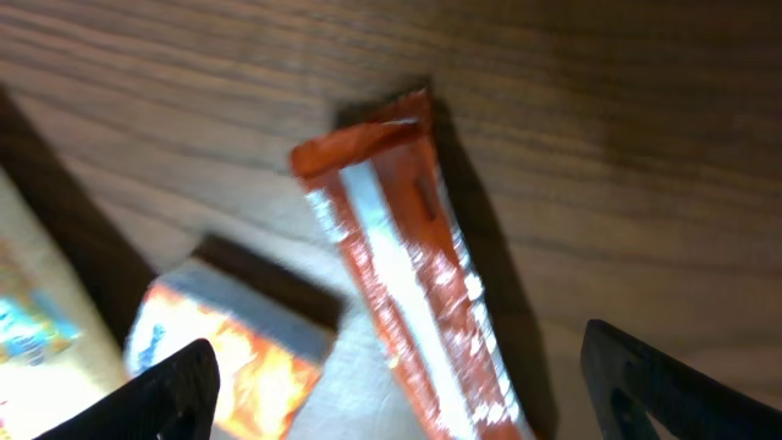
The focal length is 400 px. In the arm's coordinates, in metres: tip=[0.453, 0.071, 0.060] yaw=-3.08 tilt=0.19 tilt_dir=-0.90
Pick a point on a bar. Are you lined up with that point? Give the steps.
Bar: pixel (406, 265)
Going straight down, the gripper lands at: (401, 288)
Offset right in the picture ≈ 0.002 m
Offset up in the picture ≈ 0.009 m
Picture right, in the arm's axes = (cos(yaw), sin(yaw)) = (cos(-3.08), sin(-3.08)) = (-0.998, -0.062)
Picture up, in the arm's axes = (-sin(yaw), cos(yaw)) = (0.062, -0.998)
Move = offset right · picture right + offset up · picture up = 0.002 · (-0.998, -0.062) + 0.009 · (0.062, -0.998) = (-0.001, -0.009) m
Target = tip + move = (0.453, 0.071) + (-0.001, -0.009) = (0.452, 0.062) m
Distance to move = √((-0.001)² + (-0.009)²) = 0.009 m
Lined up (within 0.02 m)? 0.009 < 0.02, so yes
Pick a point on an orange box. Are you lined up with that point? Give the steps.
Orange box: pixel (226, 330)
Going straight down, the gripper lands at: (401, 288)
Offset right in the picture ≈ -0.067 m
Offset up in the picture ≈ -0.023 m
Picture right, in the arm's axes = (cos(yaw), sin(yaw)) = (cos(-3.08), sin(-3.08)) = (-0.998, -0.062)
Picture up, in the arm's axes = (-sin(yaw), cos(yaw)) = (0.062, -0.998)
Move = offset right · picture right + offset up · picture up = -0.067 · (-0.998, -0.062) + (-0.023) · (0.062, -0.998) = (0.065, 0.027) m
Target = tip + move = (0.453, 0.071) + (0.065, 0.027) = (0.518, 0.098) m
Distance to move = √(0.065² + 0.027²) = 0.070 m
Lined up (within 0.02 m)? 0.070 ≥ 0.02, so no
